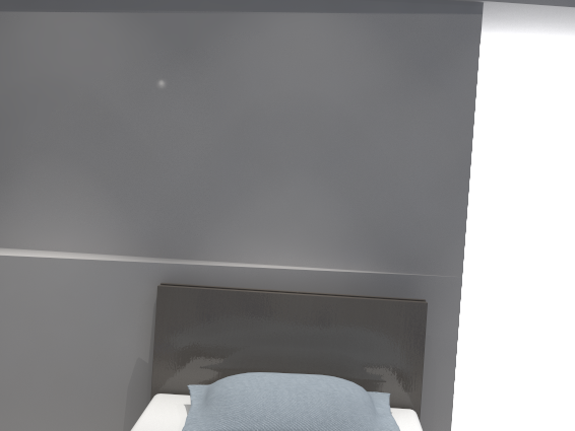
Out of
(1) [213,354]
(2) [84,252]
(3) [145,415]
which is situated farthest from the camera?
(2) [84,252]

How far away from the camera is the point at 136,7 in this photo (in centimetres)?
359

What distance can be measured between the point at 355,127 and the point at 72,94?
1.13 meters

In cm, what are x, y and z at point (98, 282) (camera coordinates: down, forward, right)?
(26, 351, -73)

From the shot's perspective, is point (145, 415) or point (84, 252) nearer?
point (145, 415)

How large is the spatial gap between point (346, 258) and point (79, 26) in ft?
4.62

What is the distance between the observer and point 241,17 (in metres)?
3.58

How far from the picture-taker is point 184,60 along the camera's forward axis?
3.60 m

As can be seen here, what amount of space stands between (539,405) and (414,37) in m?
2.54

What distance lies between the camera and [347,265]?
3.63 m

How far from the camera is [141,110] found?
3.62m

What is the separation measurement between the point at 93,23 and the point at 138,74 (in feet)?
0.87

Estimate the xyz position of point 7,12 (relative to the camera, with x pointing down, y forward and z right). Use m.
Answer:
(-0.80, 3.61, -1.11)

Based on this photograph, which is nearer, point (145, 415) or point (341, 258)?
point (145, 415)

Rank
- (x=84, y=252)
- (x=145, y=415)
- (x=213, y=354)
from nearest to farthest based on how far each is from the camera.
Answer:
(x=145, y=415), (x=213, y=354), (x=84, y=252)

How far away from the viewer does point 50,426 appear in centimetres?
354

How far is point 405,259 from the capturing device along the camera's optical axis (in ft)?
11.9

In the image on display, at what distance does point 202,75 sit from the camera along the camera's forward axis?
360 centimetres

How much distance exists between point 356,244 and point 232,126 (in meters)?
0.69

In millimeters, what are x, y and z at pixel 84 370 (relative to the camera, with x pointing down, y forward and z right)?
(603, 3534, -785)

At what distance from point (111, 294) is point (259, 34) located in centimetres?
117

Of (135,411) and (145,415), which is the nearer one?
(145,415)

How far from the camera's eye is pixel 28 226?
12.1 ft
